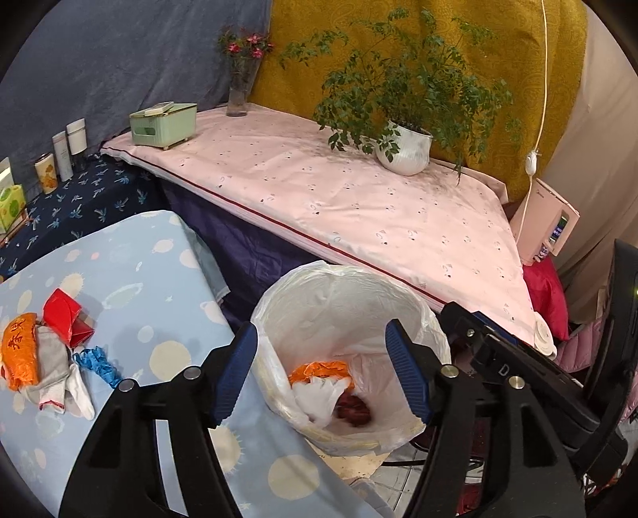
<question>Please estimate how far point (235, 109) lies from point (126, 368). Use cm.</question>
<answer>106.0 cm.</answer>
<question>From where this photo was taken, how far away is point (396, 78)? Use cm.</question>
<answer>45.6 cm.</answer>
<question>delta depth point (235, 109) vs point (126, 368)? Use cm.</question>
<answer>69.7 cm.</answer>
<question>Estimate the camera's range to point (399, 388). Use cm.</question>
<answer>32.6 cm.</answer>
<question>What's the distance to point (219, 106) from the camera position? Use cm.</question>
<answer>100.0 cm.</answer>
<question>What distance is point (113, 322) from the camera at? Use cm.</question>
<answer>23.0 cm.</answer>
